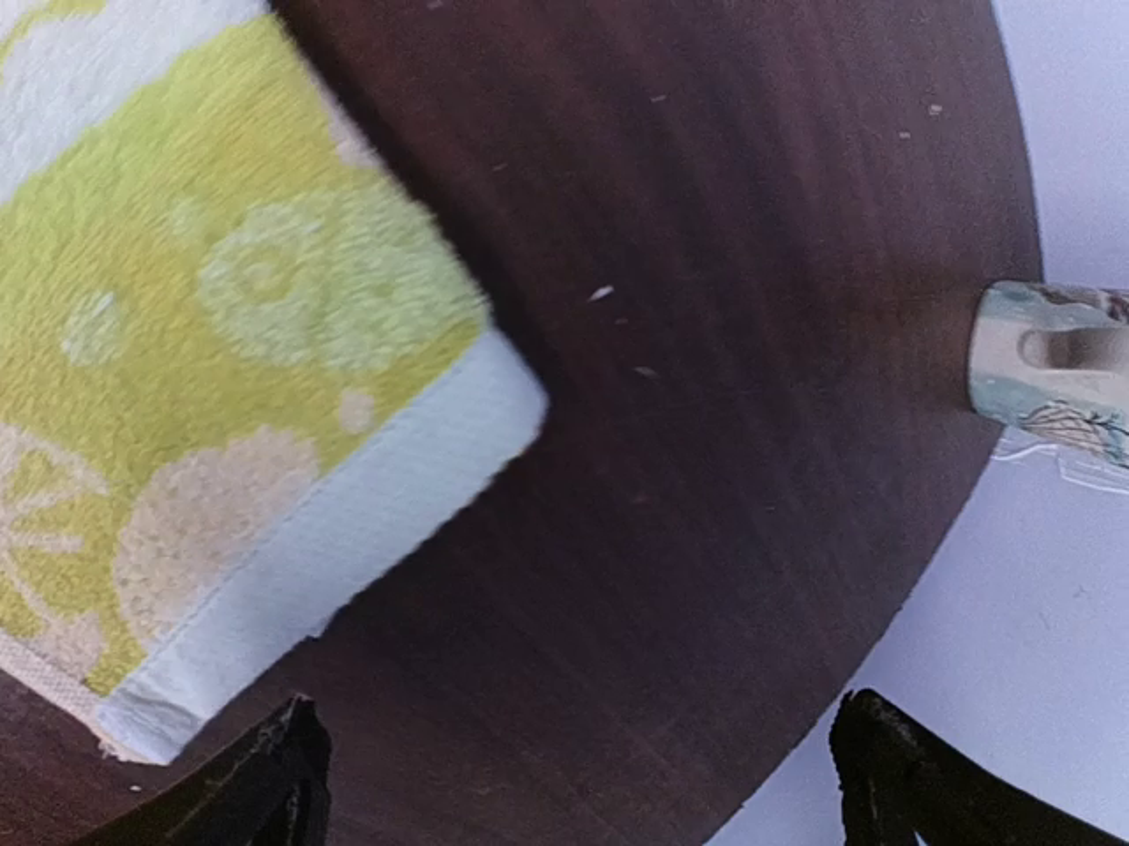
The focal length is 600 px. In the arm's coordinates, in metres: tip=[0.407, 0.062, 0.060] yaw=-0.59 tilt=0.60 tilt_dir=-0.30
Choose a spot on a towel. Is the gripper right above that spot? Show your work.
Towel: pixel (260, 379)
Spot straight below the gripper: (465, 612)
Gap right in the image ~ -0.037 m
Gap up in the image ~ 0.062 m
Image right, in the arm's axes = (cos(yaw), sin(yaw)) = (cos(-0.59), sin(-0.59)) = (0.831, -0.556)
Image up, in the arm's axes = (-sin(yaw), cos(yaw)) = (0.556, 0.831)
Move = gap right * image right + gap up * image up = -0.037 * (0.831, -0.556) + 0.062 * (0.556, 0.831) = (0.004, 0.072) m
Goal = tip + move = (0.407, 0.062) + (0.004, 0.072) = (0.411, 0.134) m
Length of the move = sqrt(0.004**2 + 0.072**2) = 0.072 m
Lined up (within 0.02 m)? 0.072 >= 0.02, so no
